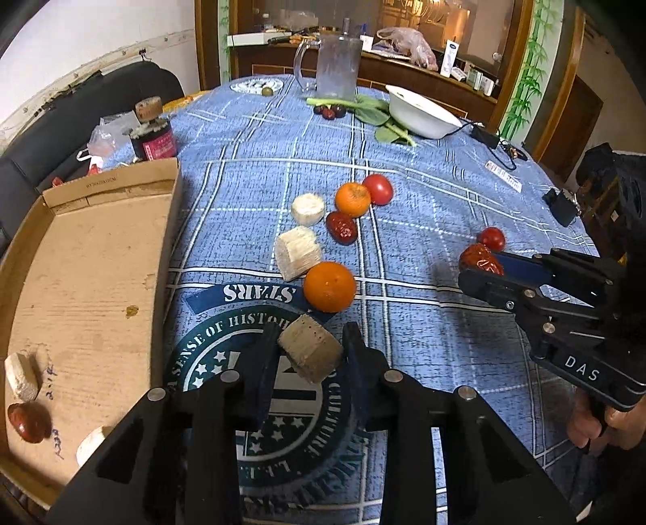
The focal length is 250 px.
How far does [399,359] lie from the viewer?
0.149 m

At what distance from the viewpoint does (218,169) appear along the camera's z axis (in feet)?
0.811

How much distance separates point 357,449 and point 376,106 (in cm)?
49.7

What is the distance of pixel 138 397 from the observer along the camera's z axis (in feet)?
0.362

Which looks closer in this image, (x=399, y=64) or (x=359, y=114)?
(x=359, y=114)

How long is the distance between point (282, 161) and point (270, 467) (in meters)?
0.279

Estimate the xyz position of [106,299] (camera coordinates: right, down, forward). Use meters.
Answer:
(-0.158, 0.027, 0.143)

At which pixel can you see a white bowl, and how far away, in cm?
(420, 111), 30.7 cm

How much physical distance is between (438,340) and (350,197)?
0.135 meters

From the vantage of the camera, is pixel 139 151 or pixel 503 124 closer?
pixel 139 151

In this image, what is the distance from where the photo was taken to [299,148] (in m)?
0.280

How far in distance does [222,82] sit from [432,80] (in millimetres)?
1172

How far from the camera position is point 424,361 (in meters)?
0.148

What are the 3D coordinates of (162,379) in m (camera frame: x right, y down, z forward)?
(-0.091, 0.070, 0.120)

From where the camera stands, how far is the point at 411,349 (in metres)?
0.153

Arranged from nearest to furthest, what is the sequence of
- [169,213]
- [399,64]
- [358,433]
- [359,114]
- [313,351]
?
[313,351], [358,433], [169,213], [359,114], [399,64]

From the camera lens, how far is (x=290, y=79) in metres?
0.494

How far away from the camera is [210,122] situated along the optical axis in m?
0.324

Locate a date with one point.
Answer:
(28, 422)

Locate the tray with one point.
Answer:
[80,263]

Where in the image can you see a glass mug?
(337, 65)

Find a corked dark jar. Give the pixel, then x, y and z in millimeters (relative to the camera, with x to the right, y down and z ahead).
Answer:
(153, 137), at (-190, -152, 226)
